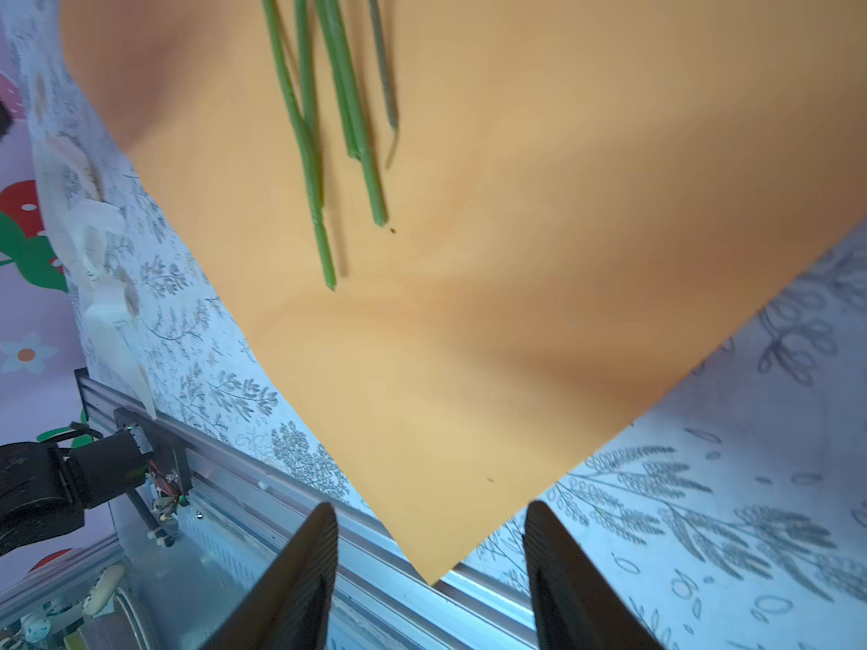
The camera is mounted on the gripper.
**If this photo were printed and then turned round through a half circle, which side would the orange paper at (641, 154) be on, left or right?**
left

**Measuring the thin stem at (309, 161)'s sideways offset from the gripper along the camera's right-to-left axis, is it negative or positive?**
positive

**Which of the gripper's sides, left or right, faces away from the thin stem at (309, 161) from the wrist camera's view?**
right

